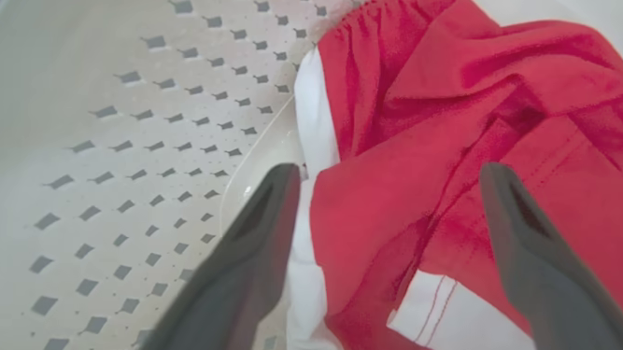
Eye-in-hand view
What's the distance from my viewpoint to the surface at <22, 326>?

Depth: 168 millimetres.

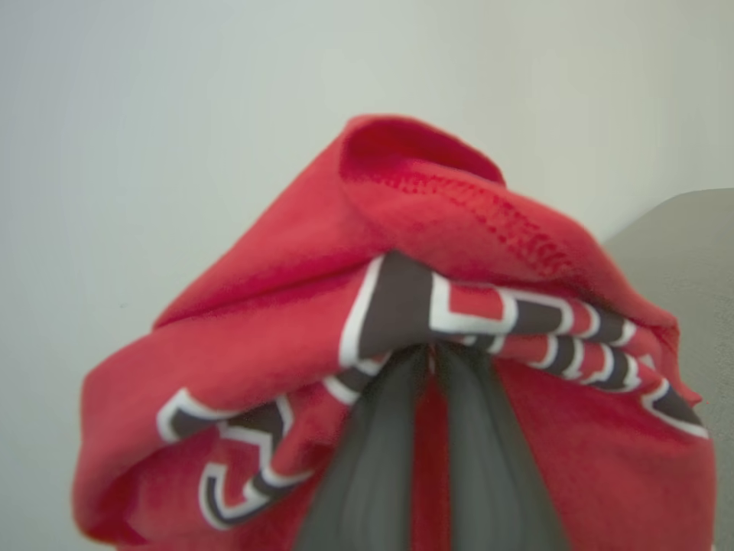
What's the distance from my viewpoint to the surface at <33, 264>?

Depth: 376 millimetres.

